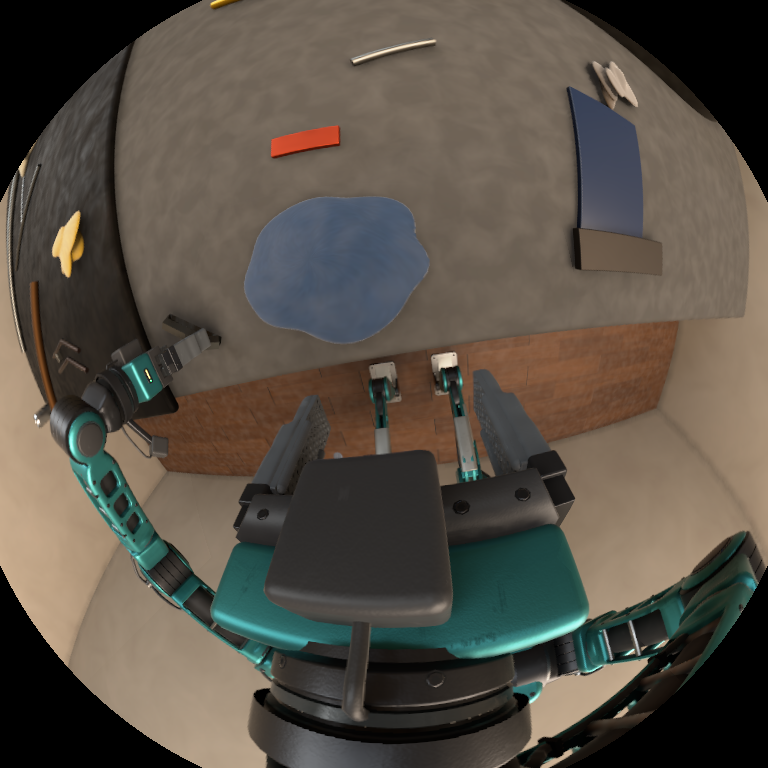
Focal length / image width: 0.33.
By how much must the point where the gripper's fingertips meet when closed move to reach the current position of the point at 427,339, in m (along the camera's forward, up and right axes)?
(0.179, 0.071, 0.050)

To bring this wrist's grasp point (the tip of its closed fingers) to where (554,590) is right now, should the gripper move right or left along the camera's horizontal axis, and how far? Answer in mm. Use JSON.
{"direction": "right", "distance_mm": 28}

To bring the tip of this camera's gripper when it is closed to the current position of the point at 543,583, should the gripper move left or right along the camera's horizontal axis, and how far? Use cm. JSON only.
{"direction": "right", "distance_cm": 2.6}

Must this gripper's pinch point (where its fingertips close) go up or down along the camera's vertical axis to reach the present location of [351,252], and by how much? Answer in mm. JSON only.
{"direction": "up", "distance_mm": 165}

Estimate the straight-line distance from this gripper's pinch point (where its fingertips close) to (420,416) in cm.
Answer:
114.8

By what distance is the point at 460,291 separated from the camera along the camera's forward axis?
0.30 metres

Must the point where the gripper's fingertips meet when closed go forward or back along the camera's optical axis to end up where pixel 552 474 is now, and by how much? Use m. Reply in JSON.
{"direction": "back", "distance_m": 0.088}

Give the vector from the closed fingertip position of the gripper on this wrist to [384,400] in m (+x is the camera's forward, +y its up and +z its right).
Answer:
(0.534, -0.034, -0.007)

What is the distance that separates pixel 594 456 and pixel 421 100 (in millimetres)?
1743

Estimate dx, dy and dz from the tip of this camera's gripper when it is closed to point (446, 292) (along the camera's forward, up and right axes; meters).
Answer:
(0.147, 0.127, 0.071)

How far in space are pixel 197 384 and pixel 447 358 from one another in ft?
3.10

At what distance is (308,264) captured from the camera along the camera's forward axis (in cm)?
27.7

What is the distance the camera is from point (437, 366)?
111.6cm

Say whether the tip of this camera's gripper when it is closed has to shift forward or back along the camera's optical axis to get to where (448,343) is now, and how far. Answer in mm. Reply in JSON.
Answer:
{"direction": "forward", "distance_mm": 182}

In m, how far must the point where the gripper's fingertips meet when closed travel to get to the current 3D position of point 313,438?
0.06

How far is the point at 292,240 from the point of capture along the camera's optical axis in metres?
0.26

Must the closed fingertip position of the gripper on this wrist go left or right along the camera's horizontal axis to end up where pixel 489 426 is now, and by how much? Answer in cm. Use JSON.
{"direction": "right", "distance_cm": 4.5}

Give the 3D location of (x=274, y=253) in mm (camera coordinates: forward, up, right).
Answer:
(271, 163, -137)

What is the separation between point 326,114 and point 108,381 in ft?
1.33

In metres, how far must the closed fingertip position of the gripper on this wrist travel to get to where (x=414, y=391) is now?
1.06
